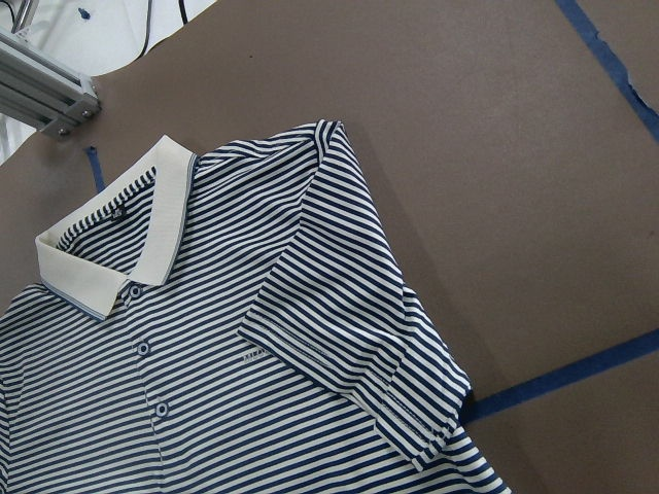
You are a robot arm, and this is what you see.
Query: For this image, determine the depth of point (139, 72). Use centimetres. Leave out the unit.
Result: 45.6
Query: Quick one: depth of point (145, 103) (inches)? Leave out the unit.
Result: 17.5
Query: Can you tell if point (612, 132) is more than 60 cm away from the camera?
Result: No
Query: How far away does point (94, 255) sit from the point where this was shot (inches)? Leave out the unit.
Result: 17.0
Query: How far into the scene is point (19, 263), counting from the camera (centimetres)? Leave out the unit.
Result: 47.2
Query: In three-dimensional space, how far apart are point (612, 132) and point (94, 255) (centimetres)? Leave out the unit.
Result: 41.8
